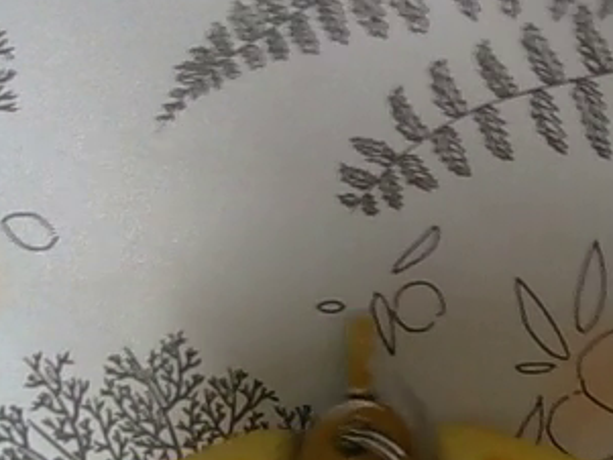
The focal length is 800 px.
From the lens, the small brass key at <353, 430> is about 9 centimeters away.
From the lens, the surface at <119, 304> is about 9 centimeters away.
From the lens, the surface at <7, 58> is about 9 centimeters away.
